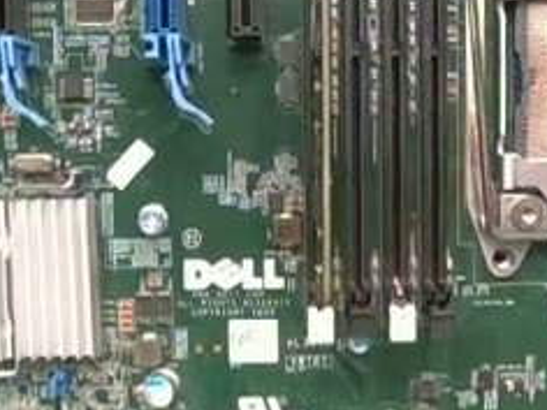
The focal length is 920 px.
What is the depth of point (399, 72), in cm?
23.8
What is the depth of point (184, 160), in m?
0.241
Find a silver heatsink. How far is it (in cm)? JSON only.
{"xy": [5, 267], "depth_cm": 23.5}
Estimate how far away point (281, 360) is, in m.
0.245
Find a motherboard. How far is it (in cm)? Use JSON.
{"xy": [381, 135], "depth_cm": 23.9}
